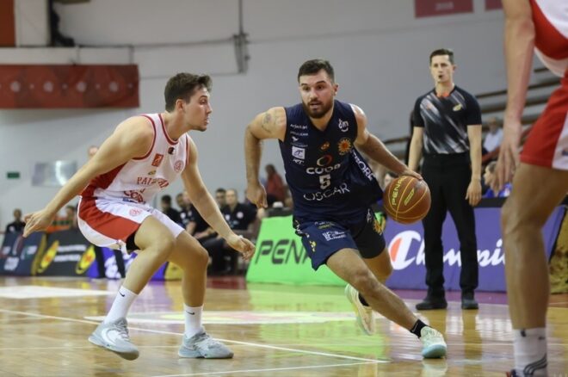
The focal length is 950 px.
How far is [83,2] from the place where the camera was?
21984mm

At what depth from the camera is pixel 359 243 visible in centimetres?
604

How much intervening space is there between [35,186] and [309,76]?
1843 cm

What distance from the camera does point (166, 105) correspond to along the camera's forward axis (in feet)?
18.4

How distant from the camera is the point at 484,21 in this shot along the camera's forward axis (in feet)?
64.1

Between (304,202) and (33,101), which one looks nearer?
(304,202)

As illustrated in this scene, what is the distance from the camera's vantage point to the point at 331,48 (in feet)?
67.6

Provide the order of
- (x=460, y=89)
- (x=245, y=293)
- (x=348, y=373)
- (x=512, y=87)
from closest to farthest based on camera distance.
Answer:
(x=512, y=87) → (x=348, y=373) → (x=460, y=89) → (x=245, y=293)

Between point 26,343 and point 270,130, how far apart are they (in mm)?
2150

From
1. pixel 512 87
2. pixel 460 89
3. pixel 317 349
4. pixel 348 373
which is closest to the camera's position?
pixel 512 87

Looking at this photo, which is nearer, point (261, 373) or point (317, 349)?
point (261, 373)

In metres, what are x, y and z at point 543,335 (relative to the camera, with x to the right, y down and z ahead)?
(0.92, 0.52, 3.37)

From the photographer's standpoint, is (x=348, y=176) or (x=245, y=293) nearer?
(x=348, y=176)

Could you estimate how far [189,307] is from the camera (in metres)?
5.57

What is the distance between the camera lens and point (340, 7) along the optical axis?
20.7 m

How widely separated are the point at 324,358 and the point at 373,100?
609 inches

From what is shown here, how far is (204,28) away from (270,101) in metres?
2.29

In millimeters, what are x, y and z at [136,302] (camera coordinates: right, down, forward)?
(-1542, 1191, 9938)

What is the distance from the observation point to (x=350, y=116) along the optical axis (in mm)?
5844

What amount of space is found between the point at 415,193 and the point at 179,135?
1.55 meters

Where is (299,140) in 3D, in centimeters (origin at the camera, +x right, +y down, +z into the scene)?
(10, -29, 578)

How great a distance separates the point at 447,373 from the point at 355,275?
0.88m

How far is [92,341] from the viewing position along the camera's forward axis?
498cm
